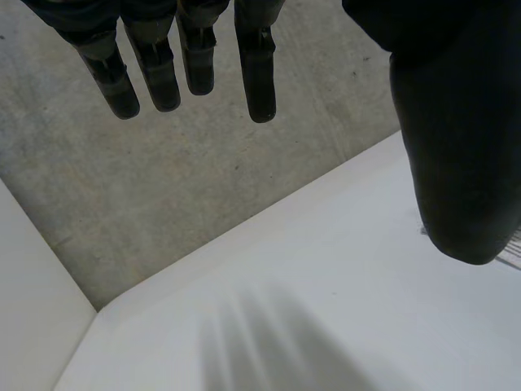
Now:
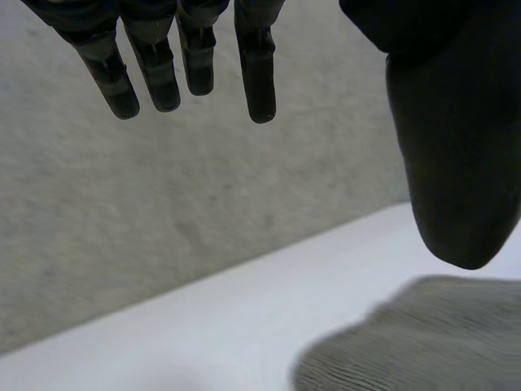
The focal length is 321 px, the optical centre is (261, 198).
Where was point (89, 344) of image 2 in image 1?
[290, 211]
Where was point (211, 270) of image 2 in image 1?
[365, 144]
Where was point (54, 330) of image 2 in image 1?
[252, 211]
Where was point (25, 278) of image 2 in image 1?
[222, 173]
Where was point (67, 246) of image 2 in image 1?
[244, 142]
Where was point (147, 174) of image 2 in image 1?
[291, 63]
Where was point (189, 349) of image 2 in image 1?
[390, 189]
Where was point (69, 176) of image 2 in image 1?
[230, 80]
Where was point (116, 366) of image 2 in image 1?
[329, 213]
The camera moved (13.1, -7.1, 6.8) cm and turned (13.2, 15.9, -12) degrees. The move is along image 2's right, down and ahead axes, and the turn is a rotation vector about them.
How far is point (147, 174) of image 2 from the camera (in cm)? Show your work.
Same point in image 1: (291, 63)
Lens distortion: small
Without the rotation = (291, 63) rotated by (-13.2, -15.9, 12) degrees = (221, 143)
Shift in x = 221 − 147 = 74 px
Pixels from centre = 221 − 261 = -40 px
Depth = (focal length × move right − pixels from centre × move ahead) ÷ shift = (321 × 13.1 − (-40) × 6.8) ÷ 74 = (4205.1 − (-272)) ÷ 74 = 4477.1 ÷ 74 = 60.5 cm
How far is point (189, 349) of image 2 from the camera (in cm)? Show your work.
Same point in image 1: (390, 189)
Lens distortion: small
Without the rotation = (390, 189) rotated by (-13.2, -15.9, 12) degrees = (289, 279)
Shift in x = 289 − 189 = 100 px
Pixels from centre = 289 − 261 = 28 px
Depth = (focal length × move right − pixels from centre × move ahead) ÷ shift = (321 × 13.1 − 28 × 6.8) ÷ 100 = (4205.1 − 190.4) ÷ 100 = 4014.7 ÷ 100 = 40.1 cm
